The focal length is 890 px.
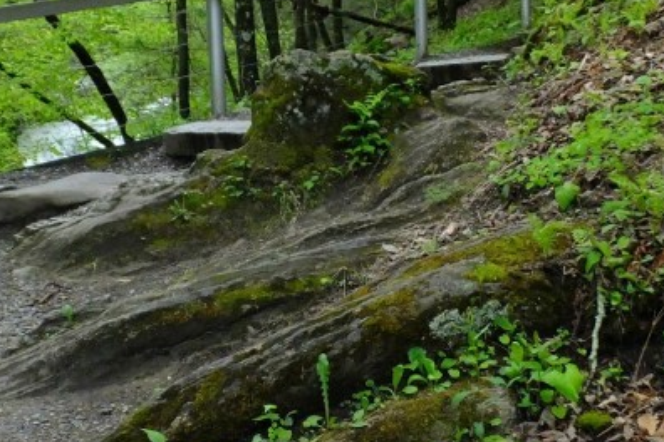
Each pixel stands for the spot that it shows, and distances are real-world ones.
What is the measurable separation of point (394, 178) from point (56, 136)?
20.0m

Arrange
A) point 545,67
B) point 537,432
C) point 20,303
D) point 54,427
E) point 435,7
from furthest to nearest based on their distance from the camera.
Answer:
point 435,7, point 545,67, point 20,303, point 54,427, point 537,432

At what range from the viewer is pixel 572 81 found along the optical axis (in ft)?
18.1

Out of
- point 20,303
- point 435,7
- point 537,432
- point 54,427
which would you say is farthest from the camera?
point 435,7

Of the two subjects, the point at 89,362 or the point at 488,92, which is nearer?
the point at 89,362

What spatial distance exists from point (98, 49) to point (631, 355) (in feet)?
52.1

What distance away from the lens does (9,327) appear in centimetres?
483

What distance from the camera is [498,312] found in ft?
11.2

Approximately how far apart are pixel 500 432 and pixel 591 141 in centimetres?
173

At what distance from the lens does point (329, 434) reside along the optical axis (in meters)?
3.25

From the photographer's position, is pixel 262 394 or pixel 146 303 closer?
pixel 262 394

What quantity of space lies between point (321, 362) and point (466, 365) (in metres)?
0.53

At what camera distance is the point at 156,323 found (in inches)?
166

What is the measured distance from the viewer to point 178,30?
605 inches

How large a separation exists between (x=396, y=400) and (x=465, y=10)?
17.7 m

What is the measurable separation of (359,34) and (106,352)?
49.0 feet

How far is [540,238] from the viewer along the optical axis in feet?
11.8

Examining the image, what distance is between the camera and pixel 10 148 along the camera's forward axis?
16749 mm

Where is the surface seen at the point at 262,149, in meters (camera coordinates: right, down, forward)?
(-0.46, -0.47, 5.79)

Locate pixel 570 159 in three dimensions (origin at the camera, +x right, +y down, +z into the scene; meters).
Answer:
(1.11, -0.29, 4.25)

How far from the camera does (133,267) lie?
5.26 m

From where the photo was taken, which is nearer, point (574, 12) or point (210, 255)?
point (210, 255)

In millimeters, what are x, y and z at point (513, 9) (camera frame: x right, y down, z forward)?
(3031, -3556, 15016)
